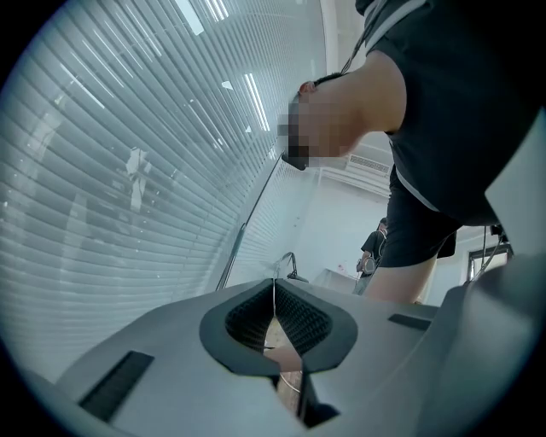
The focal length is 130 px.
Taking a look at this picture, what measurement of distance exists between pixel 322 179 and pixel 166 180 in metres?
3.164

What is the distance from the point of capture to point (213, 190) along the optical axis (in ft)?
1.030

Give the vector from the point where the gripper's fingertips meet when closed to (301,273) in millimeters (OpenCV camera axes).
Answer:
(540, 1025, 2268)

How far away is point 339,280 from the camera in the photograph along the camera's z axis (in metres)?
2.220

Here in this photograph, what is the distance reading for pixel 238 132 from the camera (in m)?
0.307

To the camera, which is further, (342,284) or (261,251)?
(342,284)

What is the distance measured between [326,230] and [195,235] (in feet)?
8.537

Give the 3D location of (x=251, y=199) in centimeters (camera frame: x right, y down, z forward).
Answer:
(-8.7, -7.5, 49.3)

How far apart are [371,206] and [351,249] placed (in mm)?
1151

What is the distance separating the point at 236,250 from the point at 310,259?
7.403ft

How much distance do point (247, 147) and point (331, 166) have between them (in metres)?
2.776

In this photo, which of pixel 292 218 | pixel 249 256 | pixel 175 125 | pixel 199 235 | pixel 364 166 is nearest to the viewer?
pixel 175 125

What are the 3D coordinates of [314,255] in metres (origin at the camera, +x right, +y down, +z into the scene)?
(0.810, 0.737, 2.439)

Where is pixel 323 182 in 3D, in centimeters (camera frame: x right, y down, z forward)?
(119.4, -86.7, 288.7)

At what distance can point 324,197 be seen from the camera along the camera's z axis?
2770 millimetres

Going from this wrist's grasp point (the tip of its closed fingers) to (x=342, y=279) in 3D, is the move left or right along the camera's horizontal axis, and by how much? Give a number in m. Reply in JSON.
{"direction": "right", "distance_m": 1.343}

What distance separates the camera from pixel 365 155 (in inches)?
79.23

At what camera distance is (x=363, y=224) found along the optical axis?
245.8 centimetres

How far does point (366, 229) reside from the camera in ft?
7.930

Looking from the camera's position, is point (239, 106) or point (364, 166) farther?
point (364, 166)

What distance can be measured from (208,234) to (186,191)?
5.89 inches

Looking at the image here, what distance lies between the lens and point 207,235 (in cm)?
35.0

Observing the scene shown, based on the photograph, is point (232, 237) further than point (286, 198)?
No

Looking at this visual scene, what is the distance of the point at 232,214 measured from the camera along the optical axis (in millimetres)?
420

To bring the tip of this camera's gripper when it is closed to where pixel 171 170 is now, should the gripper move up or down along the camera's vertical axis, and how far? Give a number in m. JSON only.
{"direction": "up", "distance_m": 0.144}

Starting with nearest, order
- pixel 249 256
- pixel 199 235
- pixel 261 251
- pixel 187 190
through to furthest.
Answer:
pixel 187 190
pixel 199 235
pixel 249 256
pixel 261 251

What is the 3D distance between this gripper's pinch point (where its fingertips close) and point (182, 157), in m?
0.269
